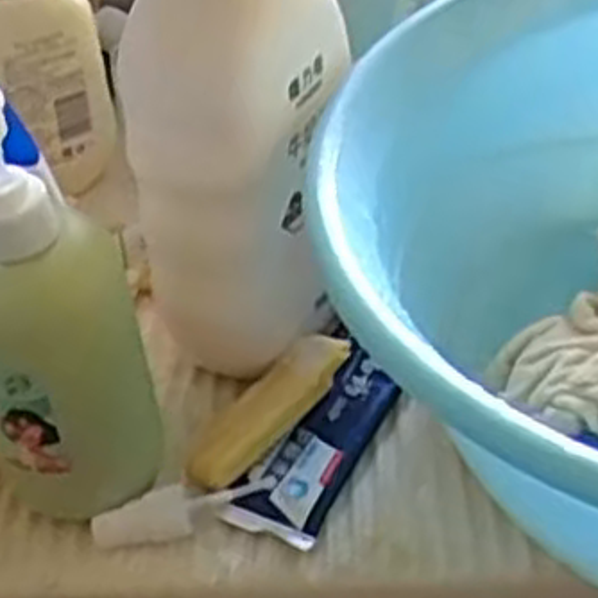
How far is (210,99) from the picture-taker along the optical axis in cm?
46.2

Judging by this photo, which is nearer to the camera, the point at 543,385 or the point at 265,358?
the point at 543,385

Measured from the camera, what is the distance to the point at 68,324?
0.424m

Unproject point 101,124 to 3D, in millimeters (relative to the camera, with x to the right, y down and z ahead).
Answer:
(-106, -94, 618)

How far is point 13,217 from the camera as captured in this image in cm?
40.8

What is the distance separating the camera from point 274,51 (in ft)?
1.538

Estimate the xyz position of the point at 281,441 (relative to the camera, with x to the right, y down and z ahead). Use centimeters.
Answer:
(-0.8, 6.0, 50.4)

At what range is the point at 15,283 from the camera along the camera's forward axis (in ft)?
1.346

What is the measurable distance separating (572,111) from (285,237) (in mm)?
175

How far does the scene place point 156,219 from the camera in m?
0.484

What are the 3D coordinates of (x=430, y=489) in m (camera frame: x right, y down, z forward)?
(0.054, 0.078, 0.493)

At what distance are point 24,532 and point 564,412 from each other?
8.86 inches

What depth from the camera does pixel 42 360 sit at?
1.397 ft

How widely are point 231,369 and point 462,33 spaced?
188mm

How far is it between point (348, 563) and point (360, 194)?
144 mm

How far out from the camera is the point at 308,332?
522mm

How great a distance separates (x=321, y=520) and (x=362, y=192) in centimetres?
13.3

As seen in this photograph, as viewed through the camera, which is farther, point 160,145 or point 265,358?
point 265,358

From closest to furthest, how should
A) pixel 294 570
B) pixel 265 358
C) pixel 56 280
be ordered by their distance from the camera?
pixel 56 280, pixel 294 570, pixel 265 358

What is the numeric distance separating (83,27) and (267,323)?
0.190m

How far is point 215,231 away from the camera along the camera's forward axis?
0.481 metres

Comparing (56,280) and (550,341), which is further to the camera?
(550,341)

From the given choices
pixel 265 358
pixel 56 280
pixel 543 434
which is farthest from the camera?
pixel 265 358
